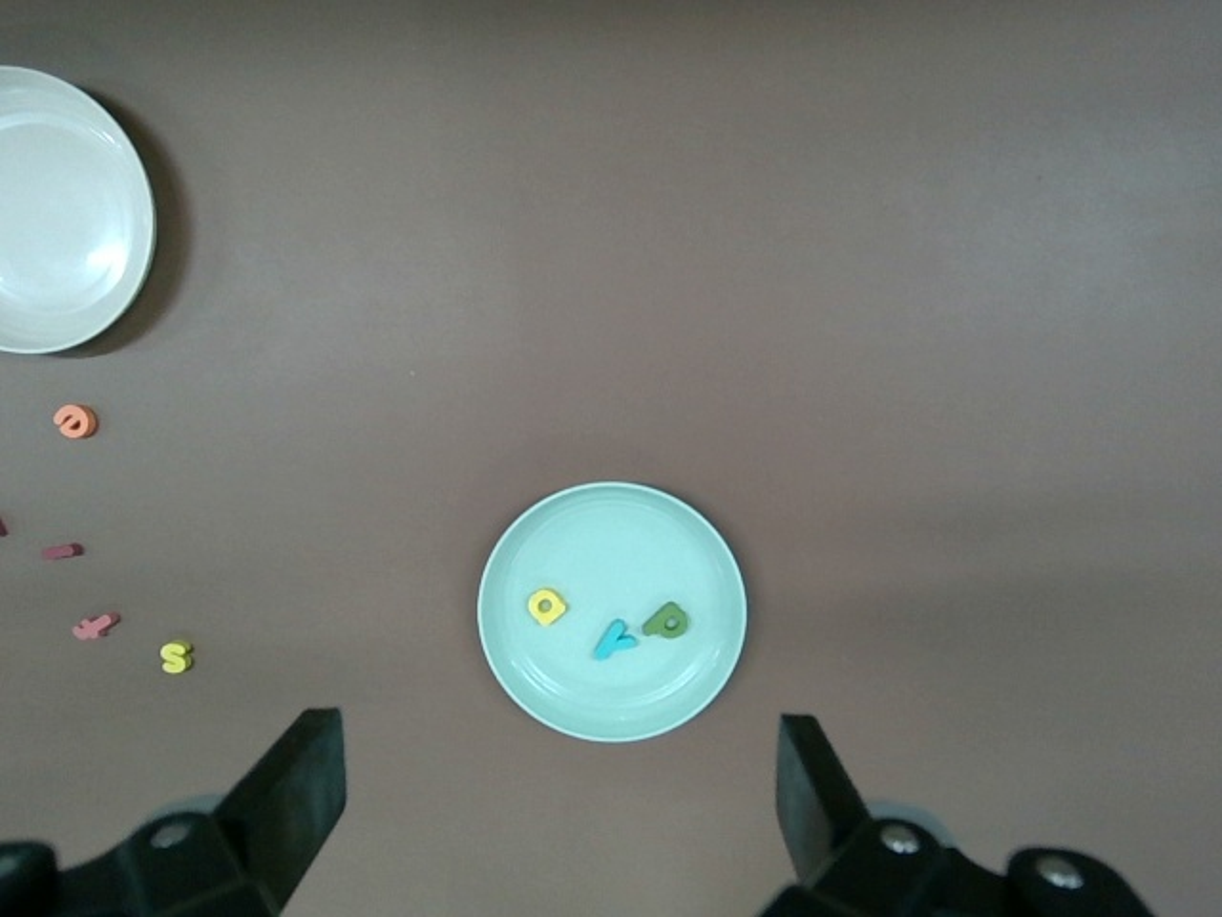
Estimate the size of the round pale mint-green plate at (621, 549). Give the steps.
True size ≈ 19.7 cm
Edge pixels: (478, 611), (745, 611)
Size in pixels = 745 - 478 = 267 px
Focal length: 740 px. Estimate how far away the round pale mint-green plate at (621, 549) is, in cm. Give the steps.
Distance = focal length · true size / size in pixels = 740 · 19.7 / 267 = 54.6 cm
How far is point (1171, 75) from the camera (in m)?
0.50
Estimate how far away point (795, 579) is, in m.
0.56
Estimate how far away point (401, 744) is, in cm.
59.0
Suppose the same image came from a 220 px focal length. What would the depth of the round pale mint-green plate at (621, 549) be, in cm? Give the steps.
Distance = focal length · true size / size in pixels = 220 · 19.7 / 267 = 16.2 cm
